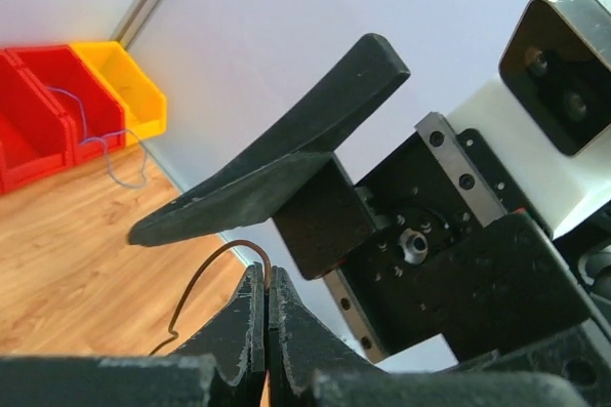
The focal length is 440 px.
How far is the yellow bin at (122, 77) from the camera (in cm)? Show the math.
Actual span ≈ 19.1 cm
Opposite edges: (97, 42), (160, 133)
Span in the image = √((160 - 97)² + (133 - 42)²) = 111 px
Distance = focal length × actual span / span in the image = 440 × 19.1 / 111 = 75.7 cm
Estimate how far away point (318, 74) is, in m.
0.741
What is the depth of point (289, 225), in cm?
21.8
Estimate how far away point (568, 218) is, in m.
0.151
